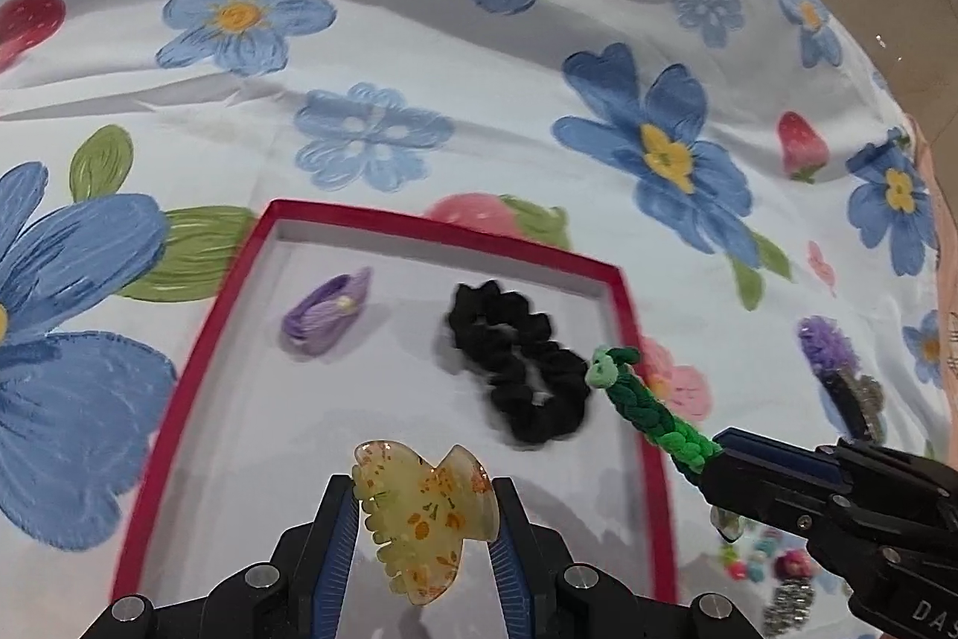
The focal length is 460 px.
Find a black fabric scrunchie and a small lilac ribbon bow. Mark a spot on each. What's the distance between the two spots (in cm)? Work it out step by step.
Black fabric scrunchie: pixel (516, 360), depth ≈ 21.3 cm
Small lilac ribbon bow: pixel (326, 316), depth ≈ 20.5 cm
Offset in the image plane ≈ 9.0 cm
Depth offset = 21.3 − 20.5 = 0.8 cm
Distance = √(offset in the image plane² + depth offset²) = √(9.0² + 0.8²) = 9.0 cm
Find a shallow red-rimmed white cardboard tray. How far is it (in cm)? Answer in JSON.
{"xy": [280, 455], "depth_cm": 18.4}
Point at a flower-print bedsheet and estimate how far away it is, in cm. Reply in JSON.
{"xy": [366, 33], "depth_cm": 29.5}
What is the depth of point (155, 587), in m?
0.138
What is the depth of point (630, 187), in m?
0.335
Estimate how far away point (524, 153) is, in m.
0.311
